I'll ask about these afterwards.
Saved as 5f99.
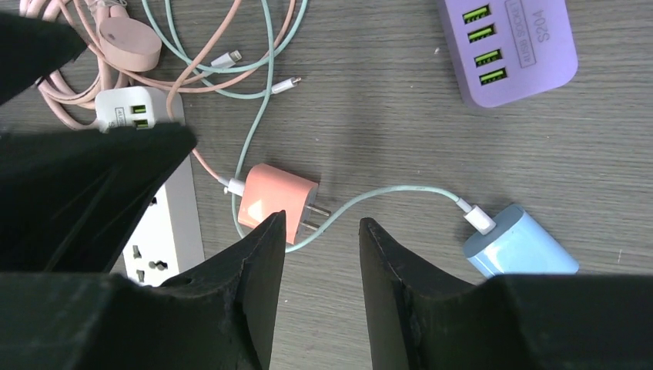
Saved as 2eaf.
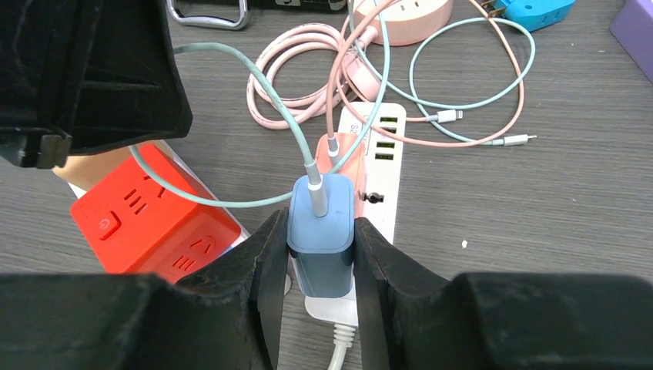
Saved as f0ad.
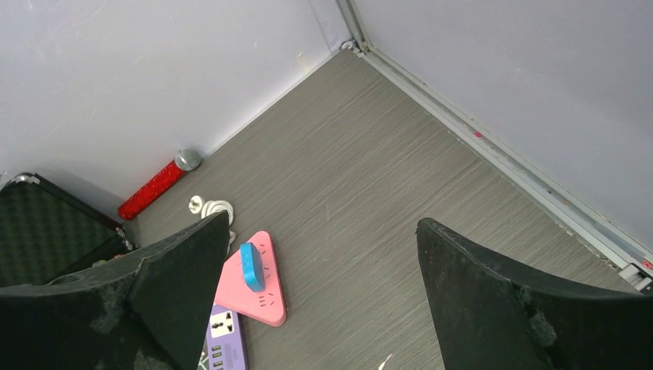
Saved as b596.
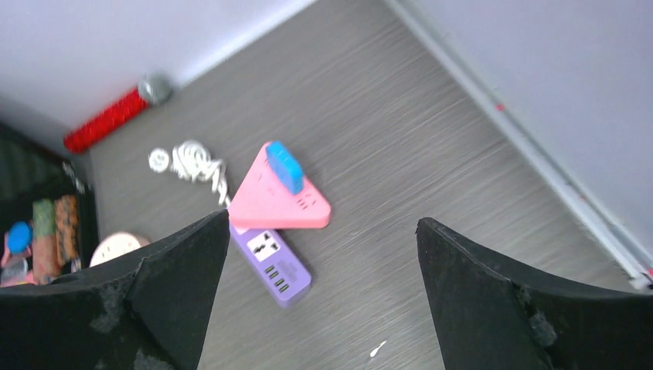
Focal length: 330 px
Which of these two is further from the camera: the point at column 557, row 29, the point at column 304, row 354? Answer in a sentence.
Of the pair the point at column 557, row 29 and the point at column 304, row 354, the one farther out is the point at column 304, row 354.
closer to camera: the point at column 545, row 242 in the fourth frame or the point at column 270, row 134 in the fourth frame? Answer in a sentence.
Looking at the point at column 545, row 242 in the fourth frame and the point at column 270, row 134 in the fourth frame, what sits nearer the lens is the point at column 545, row 242 in the fourth frame.
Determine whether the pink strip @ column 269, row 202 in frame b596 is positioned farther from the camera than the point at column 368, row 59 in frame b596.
No.
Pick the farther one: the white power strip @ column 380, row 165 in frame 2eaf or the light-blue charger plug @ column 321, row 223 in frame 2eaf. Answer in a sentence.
Comparing how far the white power strip @ column 380, row 165 in frame 2eaf and the light-blue charger plug @ column 321, row 223 in frame 2eaf are from the camera, the farther is the white power strip.
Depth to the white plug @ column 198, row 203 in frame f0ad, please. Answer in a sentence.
In camera coordinates, the white plug @ column 198, row 203 in frame f0ad has a depth of 25.1 inches.
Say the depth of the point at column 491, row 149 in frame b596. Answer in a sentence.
In camera coordinates, the point at column 491, row 149 in frame b596 has a depth of 17.6 inches.
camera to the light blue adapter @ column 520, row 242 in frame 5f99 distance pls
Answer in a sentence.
Measured from the camera, the light blue adapter @ column 520, row 242 in frame 5f99 is 7.1 inches away.
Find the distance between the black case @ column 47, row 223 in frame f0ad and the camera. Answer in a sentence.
The black case @ column 47, row 223 in frame f0ad sits 24.9 inches from the camera.
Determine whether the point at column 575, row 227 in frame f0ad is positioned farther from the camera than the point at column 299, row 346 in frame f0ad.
No.
